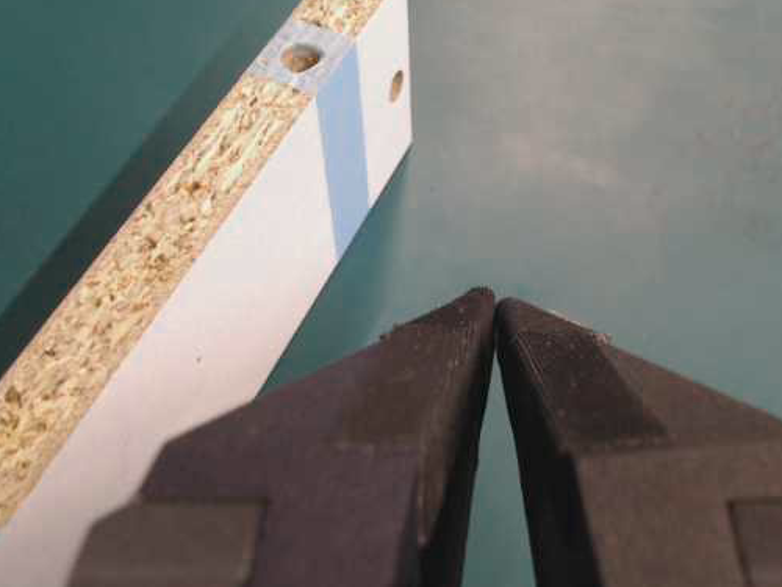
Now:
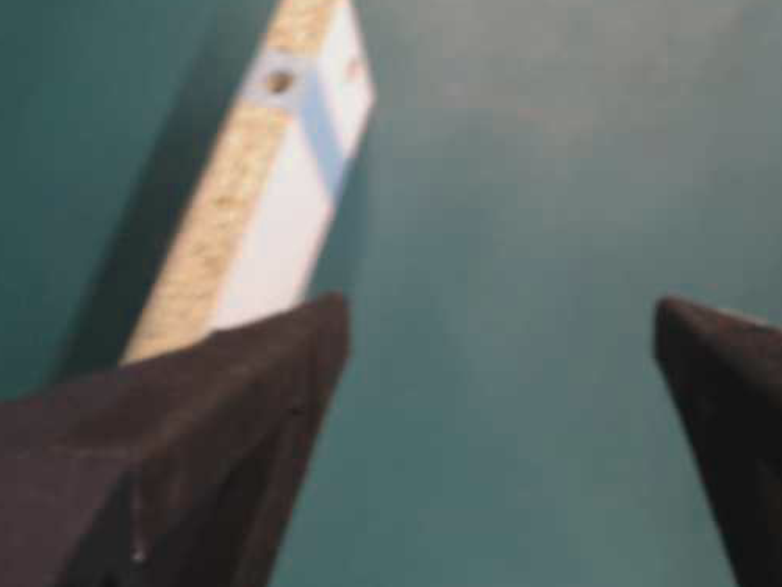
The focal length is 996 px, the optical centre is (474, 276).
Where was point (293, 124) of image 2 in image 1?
[309, 108]
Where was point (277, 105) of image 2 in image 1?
[294, 84]
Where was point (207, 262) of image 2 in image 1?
[153, 264]
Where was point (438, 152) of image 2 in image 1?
[487, 215]
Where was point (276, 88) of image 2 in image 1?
[297, 66]
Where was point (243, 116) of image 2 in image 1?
[249, 91]
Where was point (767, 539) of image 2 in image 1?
on the gripper
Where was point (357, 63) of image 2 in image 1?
[403, 82]
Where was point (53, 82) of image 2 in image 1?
[24, 73]
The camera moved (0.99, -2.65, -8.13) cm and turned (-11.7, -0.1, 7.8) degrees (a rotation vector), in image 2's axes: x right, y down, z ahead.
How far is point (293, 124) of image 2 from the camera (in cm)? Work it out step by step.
In image 1: (309, 108)
Lens distortion: small
Corrected for the turn = (309, 108) rotated by (11.7, 0.1, -7.8) degrees = (265, -85)
Shift in y = -85 - 124 = -209 px
Pixels from centre = -85 - 276 = -361 px
Depth = (focal length × move down - pixels from centre × move ahead) / shift = (996 × (-2.65) - (-361) × (-8.13)) / (-209) = (-2639.4 - 2934.93) / (-209) = -5574.33 / (-209) = 26.7 cm
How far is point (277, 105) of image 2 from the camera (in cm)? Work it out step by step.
In image 1: (294, 84)
Lens distortion: small
Corrected for the turn = (294, 84) rotated by (11.7, 0.1, -7.8) degrees = (245, -109)
Shift in y = -109 - 105 = -214 px
Pixels from centre = -109 - 276 = -385 px
Depth = (focal length × move down - pixels from centre × move ahead) / shift = (996 × (-2.65) - (-385) × (-8.13)) / (-214) = (-2639.4 - 3130.05) / (-214) = -5769.45 / (-214) = 27.0 cm
